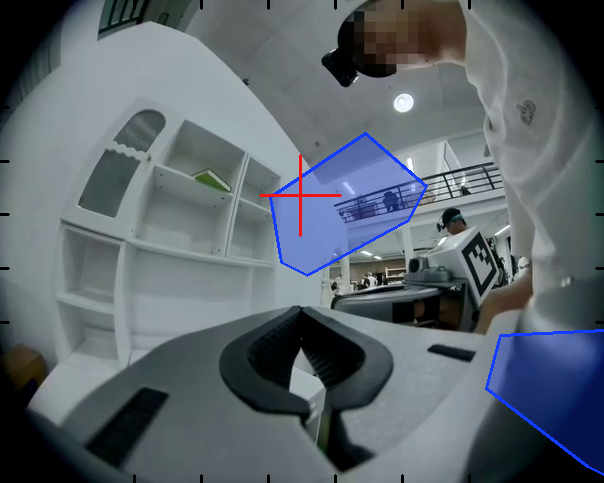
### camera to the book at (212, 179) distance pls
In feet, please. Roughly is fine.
2

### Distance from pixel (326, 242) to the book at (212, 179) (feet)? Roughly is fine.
5

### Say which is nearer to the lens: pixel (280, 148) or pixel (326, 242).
pixel (280, 148)

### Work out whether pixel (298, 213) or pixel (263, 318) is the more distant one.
pixel (298, 213)

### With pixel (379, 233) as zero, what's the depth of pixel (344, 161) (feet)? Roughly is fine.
3

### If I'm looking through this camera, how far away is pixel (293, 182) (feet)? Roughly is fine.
5

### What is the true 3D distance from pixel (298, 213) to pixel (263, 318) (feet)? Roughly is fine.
4

